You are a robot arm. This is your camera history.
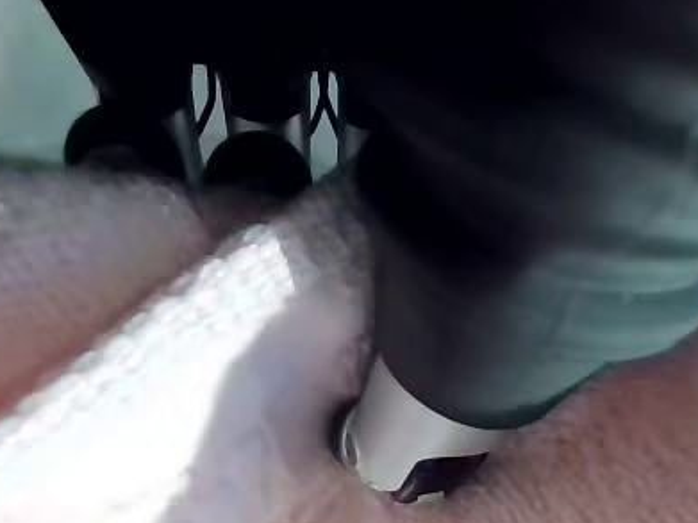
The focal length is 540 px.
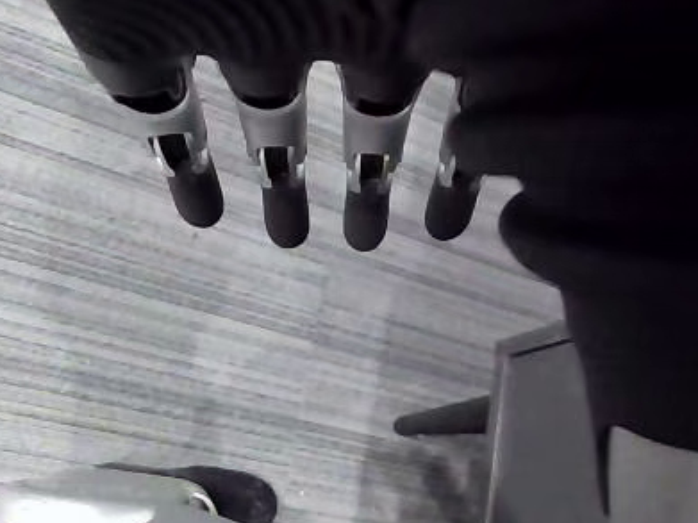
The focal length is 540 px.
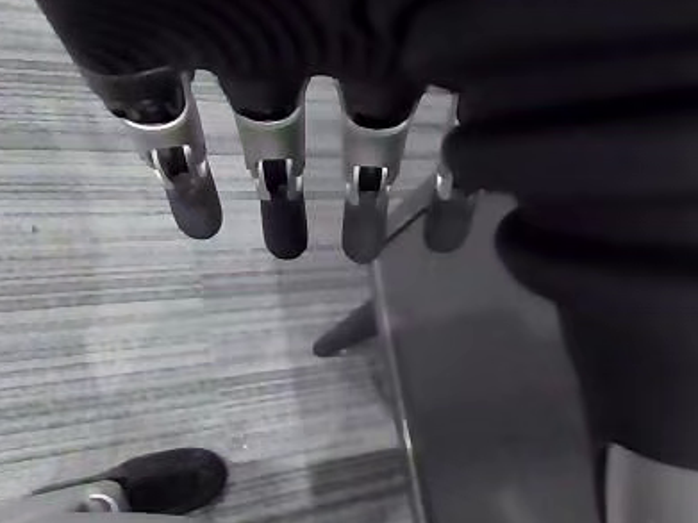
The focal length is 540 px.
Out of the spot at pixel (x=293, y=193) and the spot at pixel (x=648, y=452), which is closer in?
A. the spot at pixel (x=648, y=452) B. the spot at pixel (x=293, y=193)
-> A
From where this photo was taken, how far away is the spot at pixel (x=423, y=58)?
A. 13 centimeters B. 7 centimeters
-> B
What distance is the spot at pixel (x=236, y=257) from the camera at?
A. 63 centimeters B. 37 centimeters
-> A
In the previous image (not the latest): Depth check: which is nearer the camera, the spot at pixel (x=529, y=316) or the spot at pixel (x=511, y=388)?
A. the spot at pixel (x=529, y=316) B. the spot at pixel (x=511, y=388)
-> B
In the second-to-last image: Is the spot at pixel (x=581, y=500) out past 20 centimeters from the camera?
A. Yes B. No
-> A
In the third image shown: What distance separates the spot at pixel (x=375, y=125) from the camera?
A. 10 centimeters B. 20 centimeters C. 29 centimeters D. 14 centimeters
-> D
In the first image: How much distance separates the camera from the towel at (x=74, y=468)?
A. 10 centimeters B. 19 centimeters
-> A
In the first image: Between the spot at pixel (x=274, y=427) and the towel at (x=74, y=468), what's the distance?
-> 4 centimeters.
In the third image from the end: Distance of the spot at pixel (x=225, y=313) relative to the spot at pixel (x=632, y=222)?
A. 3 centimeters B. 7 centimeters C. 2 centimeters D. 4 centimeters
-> B
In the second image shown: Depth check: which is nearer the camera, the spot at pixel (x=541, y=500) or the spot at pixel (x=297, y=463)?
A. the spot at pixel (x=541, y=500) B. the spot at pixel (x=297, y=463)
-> A
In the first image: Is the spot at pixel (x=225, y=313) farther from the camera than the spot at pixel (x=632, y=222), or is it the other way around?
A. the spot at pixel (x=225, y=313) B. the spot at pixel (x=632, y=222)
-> A
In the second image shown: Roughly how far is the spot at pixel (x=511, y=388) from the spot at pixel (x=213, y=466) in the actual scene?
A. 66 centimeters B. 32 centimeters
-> B
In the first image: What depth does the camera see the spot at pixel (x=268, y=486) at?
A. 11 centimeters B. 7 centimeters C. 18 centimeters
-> A
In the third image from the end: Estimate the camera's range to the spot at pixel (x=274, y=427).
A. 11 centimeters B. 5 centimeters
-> A
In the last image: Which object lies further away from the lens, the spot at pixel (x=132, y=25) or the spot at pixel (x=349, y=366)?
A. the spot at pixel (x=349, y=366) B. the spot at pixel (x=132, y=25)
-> A
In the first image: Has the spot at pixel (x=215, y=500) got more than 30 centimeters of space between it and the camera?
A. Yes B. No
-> B
